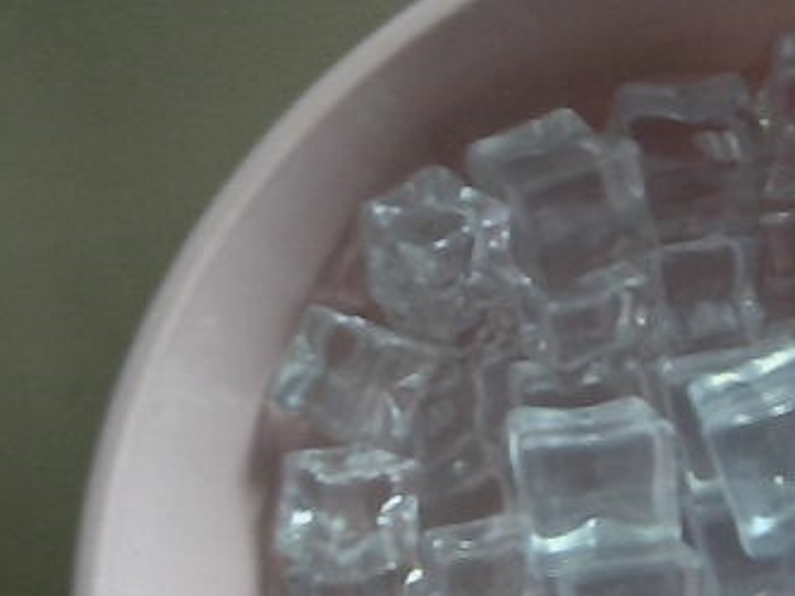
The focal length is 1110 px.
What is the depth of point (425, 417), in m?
0.185
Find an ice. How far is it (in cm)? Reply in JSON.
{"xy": [595, 470], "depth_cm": 18.3}
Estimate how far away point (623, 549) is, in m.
0.182
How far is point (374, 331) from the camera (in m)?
0.180
